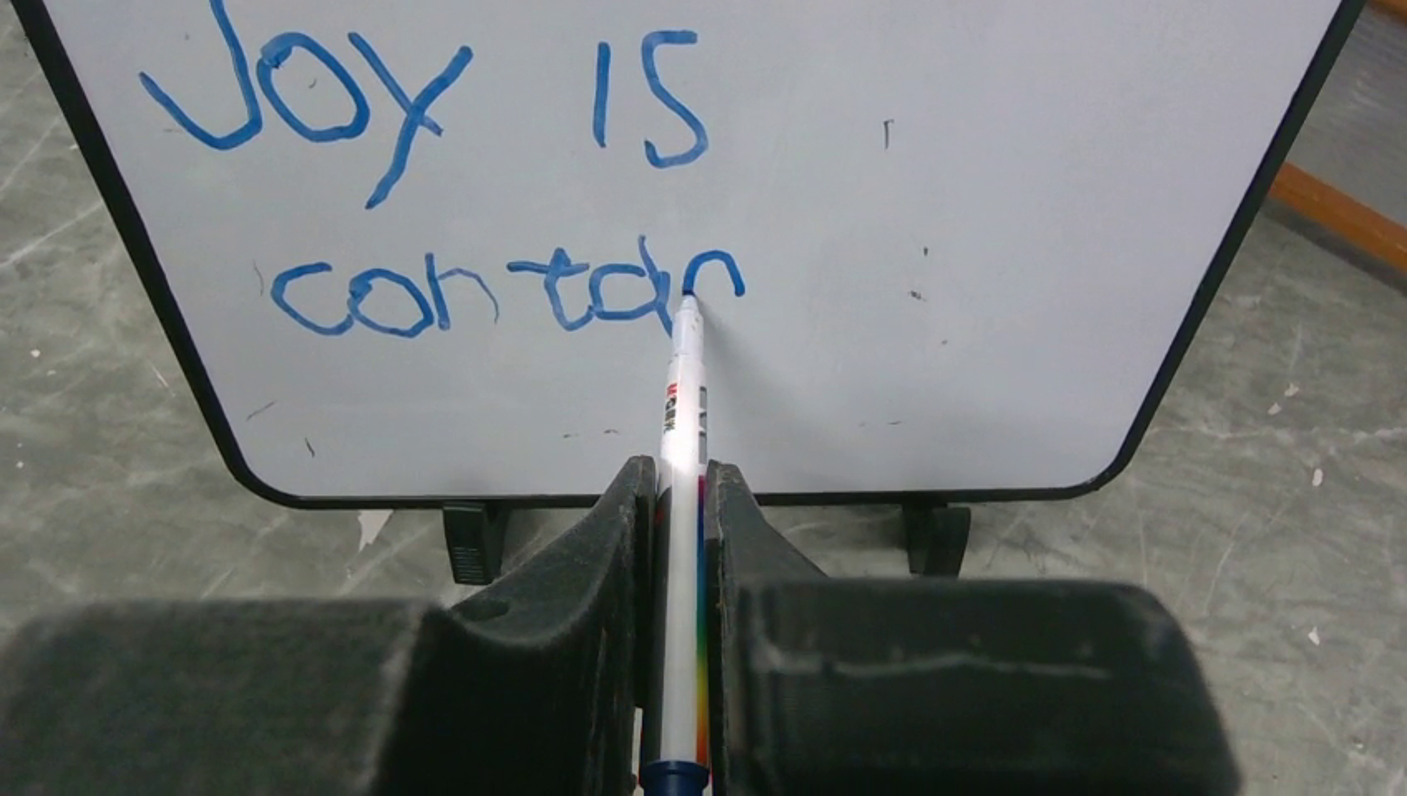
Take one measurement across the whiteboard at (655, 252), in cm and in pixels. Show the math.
Actual span ~ 29.4 cm
Endpoints: (133, 252), (1231, 252)
Span in the image = 1231 - 133 = 1098 px
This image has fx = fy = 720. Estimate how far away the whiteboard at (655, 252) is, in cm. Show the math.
Depth = focal length * actual span / span in the image = 720 * 29.4 / 1098 = 19.3 cm
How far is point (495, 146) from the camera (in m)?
0.18
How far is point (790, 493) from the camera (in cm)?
23.7
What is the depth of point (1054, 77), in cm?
16.7
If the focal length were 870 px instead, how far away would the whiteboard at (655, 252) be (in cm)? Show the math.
Depth = focal length * actual span / span in the image = 870 * 29.4 / 1098 = 23.3 cm
